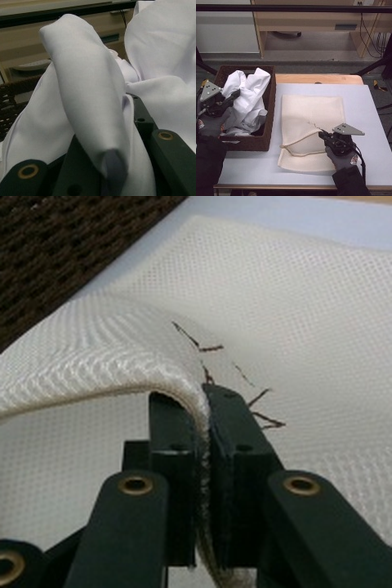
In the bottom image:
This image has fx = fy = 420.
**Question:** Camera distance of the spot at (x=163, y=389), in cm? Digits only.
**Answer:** 9.7

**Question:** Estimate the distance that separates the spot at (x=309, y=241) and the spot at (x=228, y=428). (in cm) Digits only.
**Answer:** 27.1

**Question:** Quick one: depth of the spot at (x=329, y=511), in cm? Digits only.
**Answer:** 6.6

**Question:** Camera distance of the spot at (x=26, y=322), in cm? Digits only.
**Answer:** 28.2

